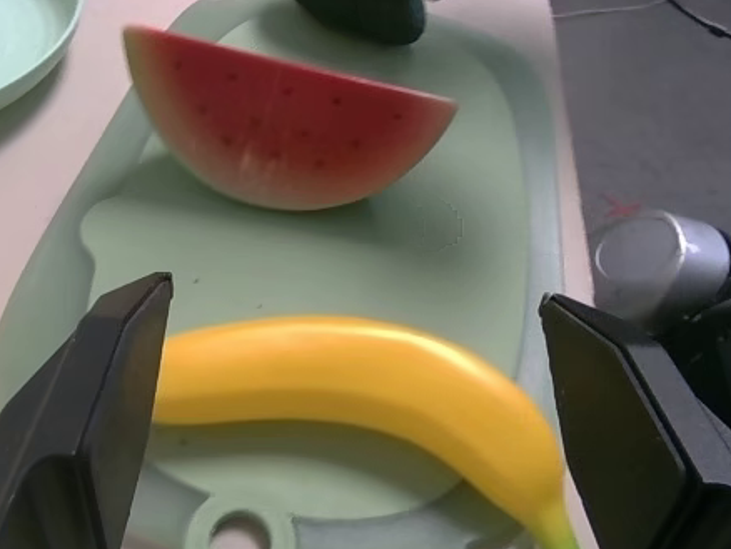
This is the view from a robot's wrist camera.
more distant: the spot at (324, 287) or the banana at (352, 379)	the spot at (324, 287)
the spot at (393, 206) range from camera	0.300 m
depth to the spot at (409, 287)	0.273 m
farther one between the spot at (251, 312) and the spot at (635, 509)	the spot at (251, 312)
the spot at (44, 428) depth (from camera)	0.081 m
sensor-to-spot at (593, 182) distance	1.538 m
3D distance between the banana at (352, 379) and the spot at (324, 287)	0.063 m
